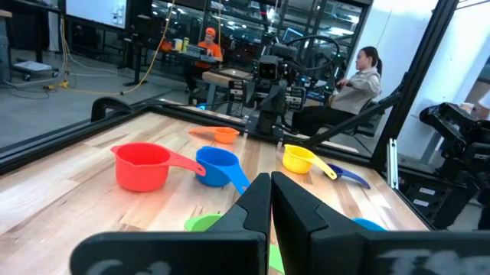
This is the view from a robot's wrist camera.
Operator: If the wrist camera were remounted upside down, on which side of the medium blue measuring cup at <230, 171> would the gripper show up in its photos, left or right?
Robot: left
Operator: If I'm looking into the lens and want the red cup at <145, 159> moved next to the medium blue measuring cup at <230, 171>, do I move it to my right or left?
Robot: left
Operator: Would you agree or disagree that, from the camera's view, the red cup at <145, 159> is not on the gripper's right?
Robot: agree
